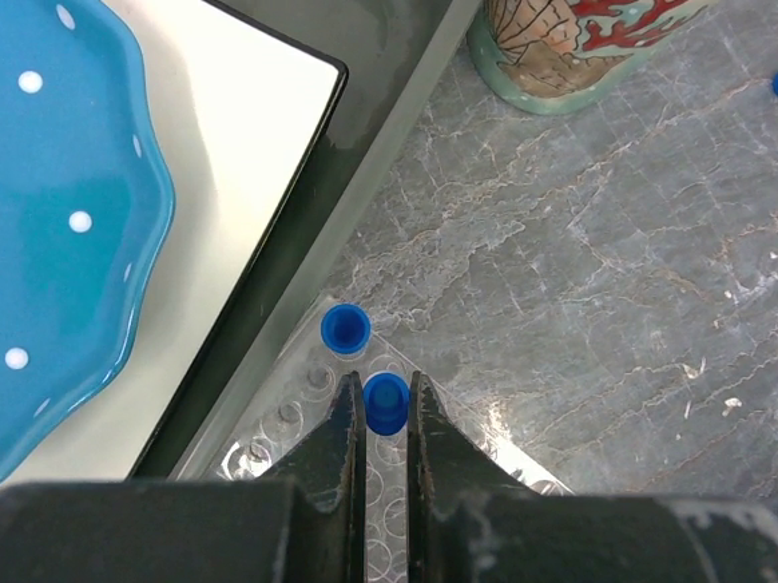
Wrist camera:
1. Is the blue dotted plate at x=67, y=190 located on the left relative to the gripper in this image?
Yes
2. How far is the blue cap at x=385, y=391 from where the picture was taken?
Around 5 inches
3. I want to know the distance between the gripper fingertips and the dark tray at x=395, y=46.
Around 6 inches
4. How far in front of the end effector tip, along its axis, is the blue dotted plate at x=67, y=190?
Around 2 inches
